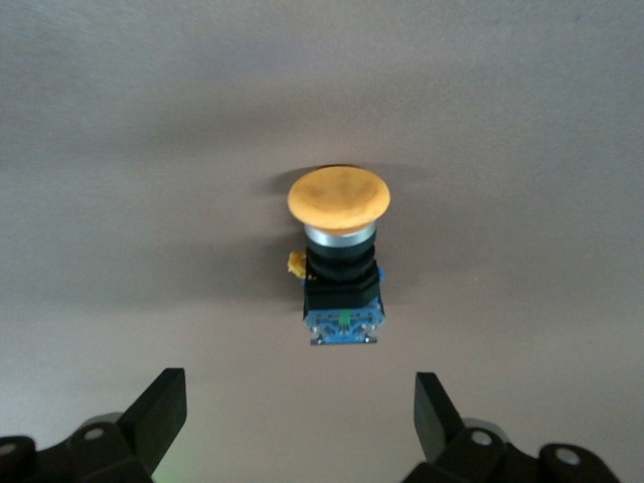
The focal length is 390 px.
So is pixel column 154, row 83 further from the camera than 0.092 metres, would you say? Yes.
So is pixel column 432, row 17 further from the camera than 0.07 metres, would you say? Yes.
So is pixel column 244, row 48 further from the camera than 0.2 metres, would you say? No.
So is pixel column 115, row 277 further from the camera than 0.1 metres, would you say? Yes.
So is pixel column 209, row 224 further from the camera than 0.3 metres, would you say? No.
